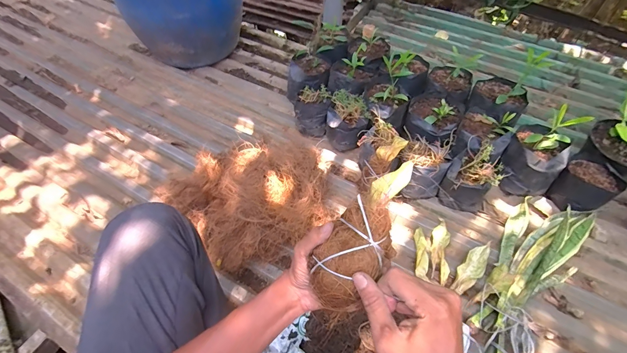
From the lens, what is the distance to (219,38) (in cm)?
119.4

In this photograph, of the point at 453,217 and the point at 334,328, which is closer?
the point at 334,328

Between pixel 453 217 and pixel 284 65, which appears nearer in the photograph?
pixel 453 217

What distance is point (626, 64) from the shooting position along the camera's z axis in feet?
4.25

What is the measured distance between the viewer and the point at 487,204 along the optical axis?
2.892 ft

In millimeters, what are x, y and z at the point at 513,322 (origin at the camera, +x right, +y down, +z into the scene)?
(414, 303, 647)

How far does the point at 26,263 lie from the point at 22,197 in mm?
220

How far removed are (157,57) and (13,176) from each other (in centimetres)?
66.2

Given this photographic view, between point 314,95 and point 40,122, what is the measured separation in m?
0.96

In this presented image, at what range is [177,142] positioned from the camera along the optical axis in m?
1.03

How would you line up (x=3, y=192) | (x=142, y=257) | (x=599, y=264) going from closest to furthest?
(x=142, y=257)
(x=599, y=264)
(x=3, y=192)

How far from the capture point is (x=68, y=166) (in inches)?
38.13

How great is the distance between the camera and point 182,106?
1.14 meters

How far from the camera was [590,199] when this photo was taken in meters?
0.82

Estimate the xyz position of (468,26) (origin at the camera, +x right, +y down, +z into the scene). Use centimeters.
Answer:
(70.7, -68.5, 142.4)

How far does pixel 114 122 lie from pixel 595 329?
149.7 cm

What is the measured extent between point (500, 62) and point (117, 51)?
5.196 feet

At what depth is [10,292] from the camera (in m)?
0.75

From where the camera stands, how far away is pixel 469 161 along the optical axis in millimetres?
854

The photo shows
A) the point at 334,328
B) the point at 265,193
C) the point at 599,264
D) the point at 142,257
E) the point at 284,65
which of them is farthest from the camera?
the point at 284,65

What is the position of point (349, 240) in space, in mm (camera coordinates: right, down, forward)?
(36, 64, 310)

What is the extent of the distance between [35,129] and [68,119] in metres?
0.10

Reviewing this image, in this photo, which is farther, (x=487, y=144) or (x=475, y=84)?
(x=475, y=84)
